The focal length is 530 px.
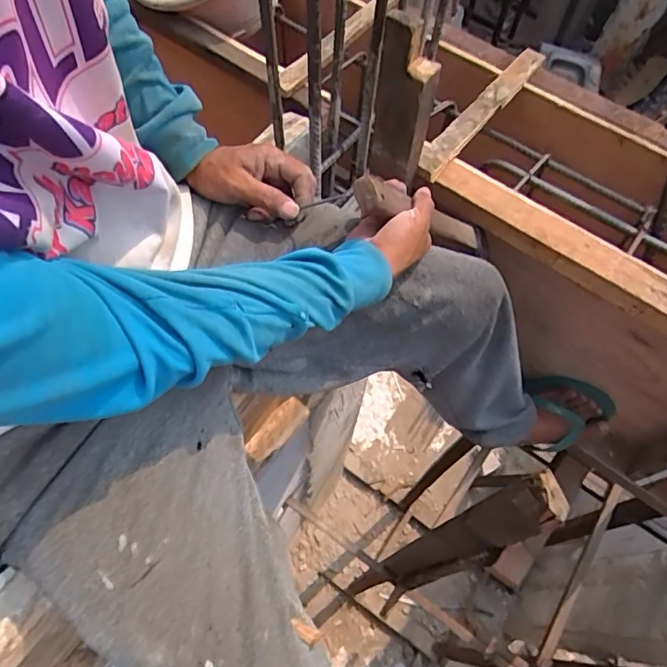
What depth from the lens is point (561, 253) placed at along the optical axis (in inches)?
26.70

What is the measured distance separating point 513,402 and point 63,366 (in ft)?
2.11

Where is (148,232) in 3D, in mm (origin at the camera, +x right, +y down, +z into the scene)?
(-137, -75, 393)

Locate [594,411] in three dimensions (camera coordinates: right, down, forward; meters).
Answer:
(0.443, 0.132, 0.894)

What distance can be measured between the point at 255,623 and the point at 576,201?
69.9 centimetres

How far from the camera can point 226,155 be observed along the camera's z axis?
0.50 m

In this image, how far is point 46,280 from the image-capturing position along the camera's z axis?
28.1 cm

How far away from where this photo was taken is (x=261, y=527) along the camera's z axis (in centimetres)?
48.6

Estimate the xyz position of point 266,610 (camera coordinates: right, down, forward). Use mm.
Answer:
(-56, 232, 441)

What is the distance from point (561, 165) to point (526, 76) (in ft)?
0.50

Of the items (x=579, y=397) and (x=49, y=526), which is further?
(x=579, y=397)

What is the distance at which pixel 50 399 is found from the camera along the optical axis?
0.948 feet

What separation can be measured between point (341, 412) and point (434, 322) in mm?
1124

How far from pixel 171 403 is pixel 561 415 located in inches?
26.68

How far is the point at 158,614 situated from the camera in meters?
0.40

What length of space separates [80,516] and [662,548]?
2.44m

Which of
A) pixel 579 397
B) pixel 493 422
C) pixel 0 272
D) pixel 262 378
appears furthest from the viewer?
pixel 579 397

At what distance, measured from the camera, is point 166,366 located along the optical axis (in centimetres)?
35.5

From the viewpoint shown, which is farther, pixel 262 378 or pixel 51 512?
pixel 262 378

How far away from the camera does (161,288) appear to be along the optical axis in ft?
1.15

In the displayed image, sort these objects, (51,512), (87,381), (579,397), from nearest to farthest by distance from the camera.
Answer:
(87,381)
(51,512)
(579,397)

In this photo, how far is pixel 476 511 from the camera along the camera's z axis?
3.025 feet

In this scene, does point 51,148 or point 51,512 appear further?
point 51,512
